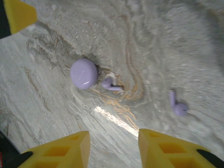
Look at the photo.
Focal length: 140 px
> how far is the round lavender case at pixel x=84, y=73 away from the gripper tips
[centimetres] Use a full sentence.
From the fingertips, the distance to the round lavender case at pixel x=84, y=73 comes to 13.7 cm.
